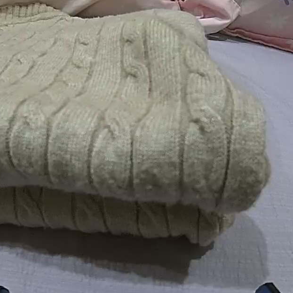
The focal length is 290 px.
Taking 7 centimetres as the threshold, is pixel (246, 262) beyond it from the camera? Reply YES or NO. YES.
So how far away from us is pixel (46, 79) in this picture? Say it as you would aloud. Eleven centimetres.
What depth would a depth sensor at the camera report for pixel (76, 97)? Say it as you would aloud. Ten centimetres.
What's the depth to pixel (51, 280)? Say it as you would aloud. Ten centimetres.
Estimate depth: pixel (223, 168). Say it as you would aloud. Eight centimetres.
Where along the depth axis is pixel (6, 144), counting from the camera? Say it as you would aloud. Nine centimetres.
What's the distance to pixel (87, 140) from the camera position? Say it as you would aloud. Eight centimetres.
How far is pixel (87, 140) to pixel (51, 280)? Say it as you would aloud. Six centimetres.
